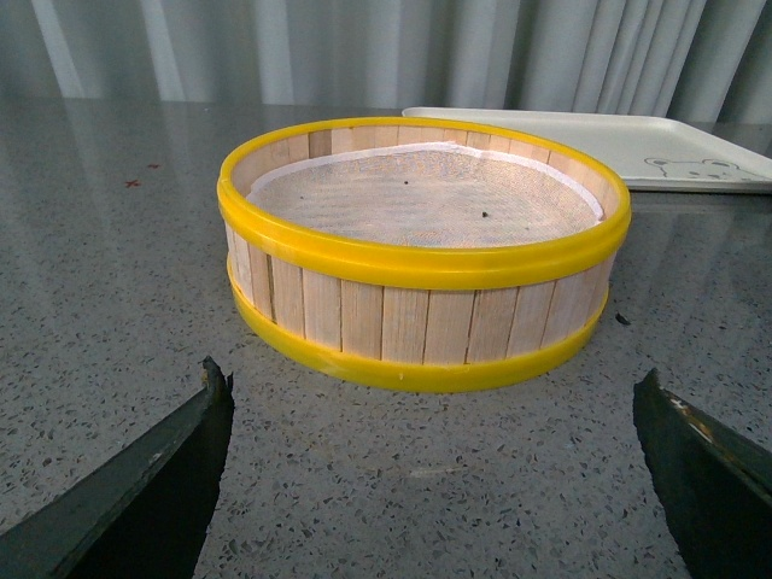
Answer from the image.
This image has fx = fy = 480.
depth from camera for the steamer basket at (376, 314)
19.2 cm
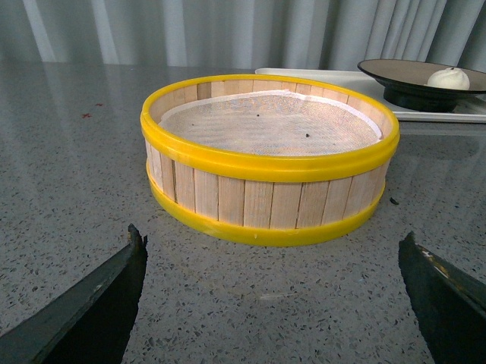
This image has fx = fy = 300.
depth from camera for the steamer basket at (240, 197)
19.3 cm
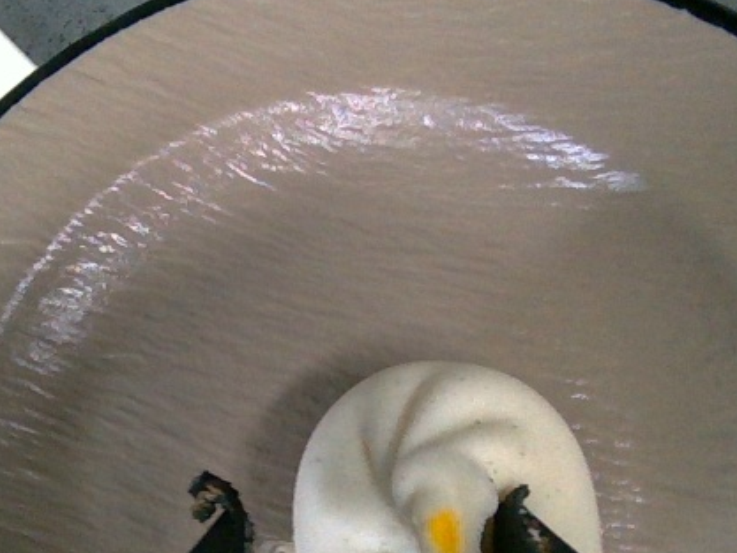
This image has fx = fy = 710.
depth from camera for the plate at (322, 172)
15.9 cm
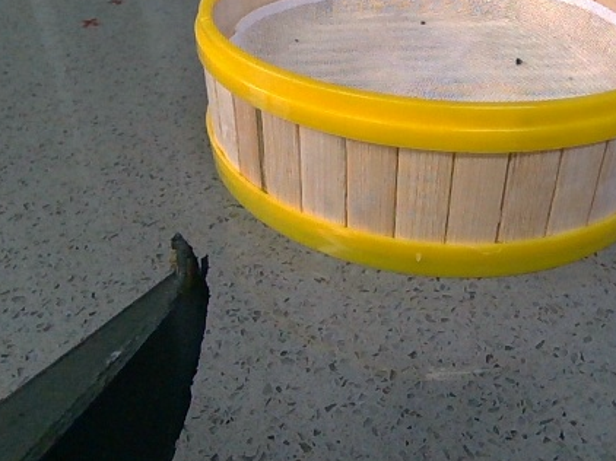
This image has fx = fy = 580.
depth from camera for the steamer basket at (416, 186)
19.0 cm
